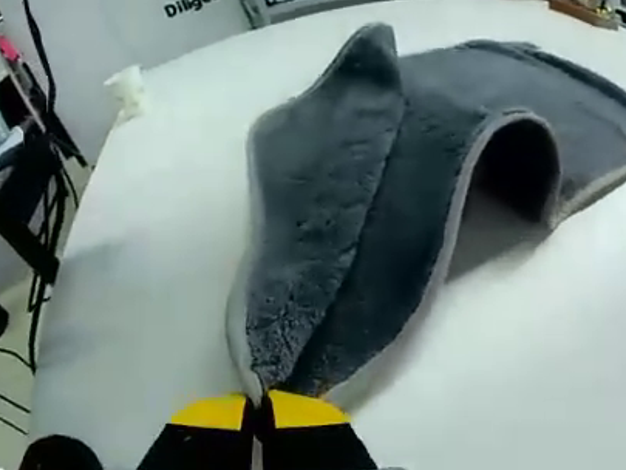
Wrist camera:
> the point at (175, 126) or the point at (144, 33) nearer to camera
the point at (175, 126)
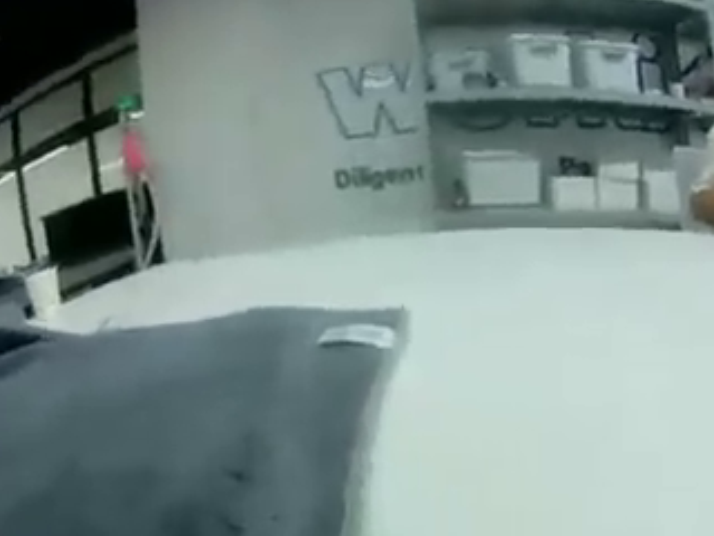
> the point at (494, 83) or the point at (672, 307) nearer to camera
the point at (672, 307)
